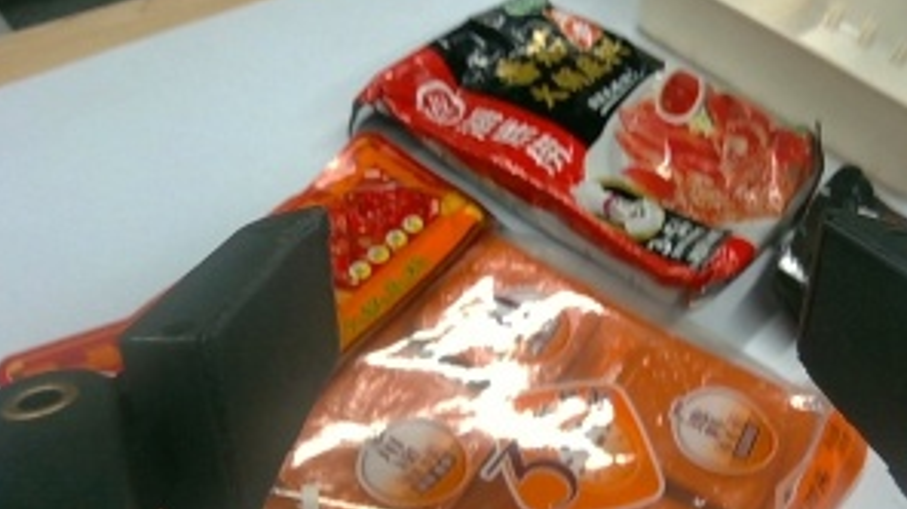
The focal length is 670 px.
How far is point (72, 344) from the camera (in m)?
0.227
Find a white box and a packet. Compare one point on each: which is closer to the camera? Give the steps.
White box: at (893, 22), depth ≈ 42.5 cm
Packet: at (626, 154), depth ≈ 31.3 cm
Depths: 31.3 < 42.5
Closer to the camera: packet
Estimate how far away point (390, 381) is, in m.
0.229
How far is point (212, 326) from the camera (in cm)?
6.8
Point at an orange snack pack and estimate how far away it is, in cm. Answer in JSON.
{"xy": [406, 222], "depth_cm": 29.2}
